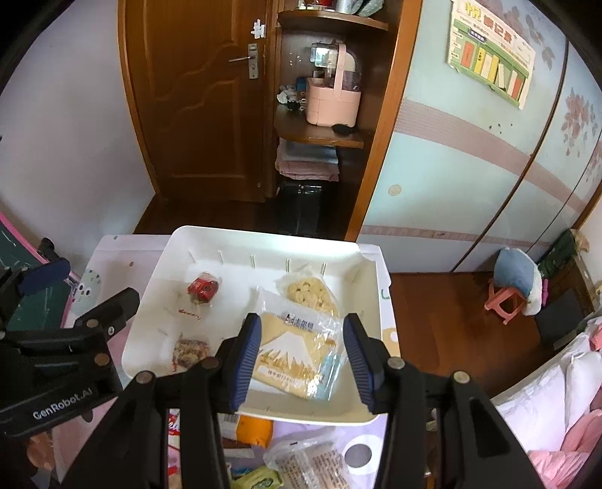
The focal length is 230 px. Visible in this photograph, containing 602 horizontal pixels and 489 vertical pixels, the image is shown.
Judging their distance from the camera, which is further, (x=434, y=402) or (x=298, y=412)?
(x=298, y=412)

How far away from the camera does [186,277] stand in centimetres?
37.1

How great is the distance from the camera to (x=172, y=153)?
119.0 cm

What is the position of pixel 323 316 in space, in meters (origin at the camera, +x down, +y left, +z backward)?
(0.081, -0.030, -0.314)

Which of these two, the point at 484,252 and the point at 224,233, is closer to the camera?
the point at 224,233

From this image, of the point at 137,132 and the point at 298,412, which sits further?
the point at 137,132

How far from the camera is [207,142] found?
1.151 metres

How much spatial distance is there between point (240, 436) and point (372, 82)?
2.831ft

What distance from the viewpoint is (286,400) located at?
27.3cm

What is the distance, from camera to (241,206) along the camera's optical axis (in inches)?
57.70

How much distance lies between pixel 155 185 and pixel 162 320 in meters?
1.503

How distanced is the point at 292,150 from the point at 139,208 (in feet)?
3.594

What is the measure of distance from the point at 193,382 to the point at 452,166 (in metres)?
0.925

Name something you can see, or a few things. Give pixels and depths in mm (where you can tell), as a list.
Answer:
- white tray (263,235): 337 mm
- yellow wafer pack (294,357): 285 mm
- clear-wrapped pack (312,463)
- nut bar (190,350): 278 mm
- orange packet (254,429): 229 mm
- bed (546,395)

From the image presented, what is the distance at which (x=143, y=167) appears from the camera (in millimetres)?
1209

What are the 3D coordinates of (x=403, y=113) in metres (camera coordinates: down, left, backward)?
(-0.427, -0.299, -0.525)

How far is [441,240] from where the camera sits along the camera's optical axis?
3.325ft

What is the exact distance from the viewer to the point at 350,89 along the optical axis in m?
0.618
